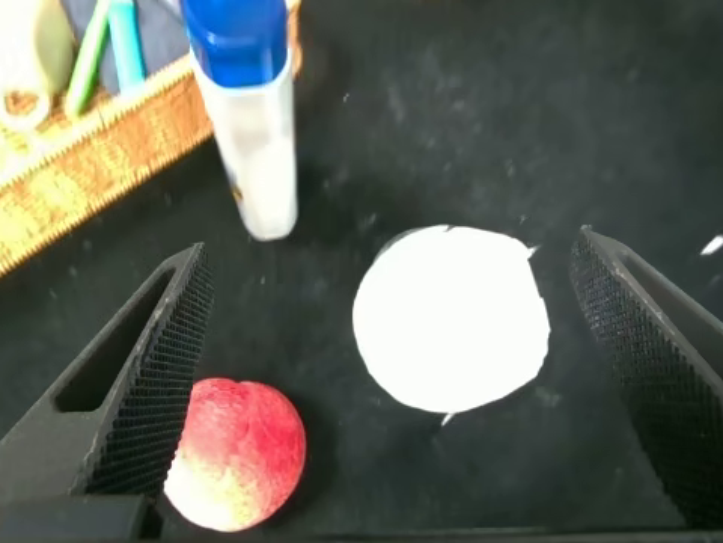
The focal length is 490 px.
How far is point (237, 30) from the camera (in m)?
0.14
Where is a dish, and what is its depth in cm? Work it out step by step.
Location: (452, 315)
Endpoints: (355, 342), (544, 302)
Size in pixels = sqrt((544 - 355)^2 + (342 - 302)^2) = 193 px
True size ≈ 10.5 cm
Distance = focal length * true size / size in pixels = 490 * 10.5 / 193 = 26.7 cm
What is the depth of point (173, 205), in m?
0.30
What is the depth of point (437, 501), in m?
0.26
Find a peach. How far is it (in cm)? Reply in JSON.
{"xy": [237, 451], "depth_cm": 19.9}
